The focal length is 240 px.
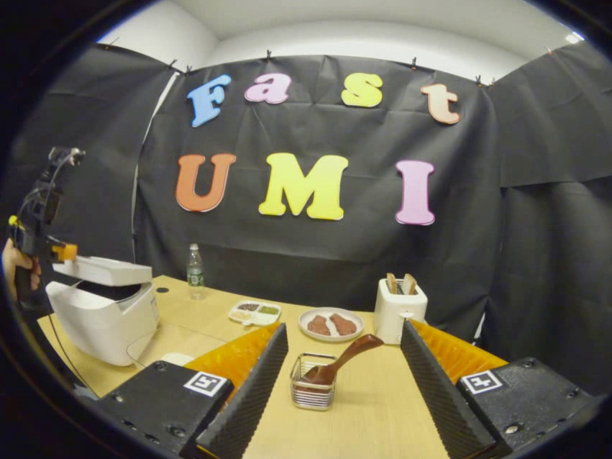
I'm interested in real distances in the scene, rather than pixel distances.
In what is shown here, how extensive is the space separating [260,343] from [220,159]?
101.4 cm

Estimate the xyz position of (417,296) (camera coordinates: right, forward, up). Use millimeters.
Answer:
(280, 514, -194)

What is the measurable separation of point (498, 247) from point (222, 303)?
1.155 metres

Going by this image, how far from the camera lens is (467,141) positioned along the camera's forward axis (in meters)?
0.773

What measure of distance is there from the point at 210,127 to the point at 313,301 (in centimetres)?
103.4

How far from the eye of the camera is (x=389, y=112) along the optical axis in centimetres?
87.1

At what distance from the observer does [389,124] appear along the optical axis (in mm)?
870

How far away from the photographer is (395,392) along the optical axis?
12.45 inches

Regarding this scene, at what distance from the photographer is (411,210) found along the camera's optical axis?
0.826m

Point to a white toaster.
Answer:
[398, 310]

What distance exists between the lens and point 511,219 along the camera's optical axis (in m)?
0.672

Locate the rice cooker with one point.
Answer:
[106,310]

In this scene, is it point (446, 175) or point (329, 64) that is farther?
point (329, 64)

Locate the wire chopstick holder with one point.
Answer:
(311, 393)

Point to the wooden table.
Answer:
[375,418]

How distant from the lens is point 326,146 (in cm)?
91.8

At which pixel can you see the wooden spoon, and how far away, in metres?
(343, 359), 0.286 metres

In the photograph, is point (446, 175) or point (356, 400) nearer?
point (356, 400)

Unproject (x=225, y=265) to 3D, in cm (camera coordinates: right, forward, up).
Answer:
(-35.3, 94.5, -17.4)

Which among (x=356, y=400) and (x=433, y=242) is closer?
(x=356, y=400)

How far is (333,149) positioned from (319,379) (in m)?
0.909

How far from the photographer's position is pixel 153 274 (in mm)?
983
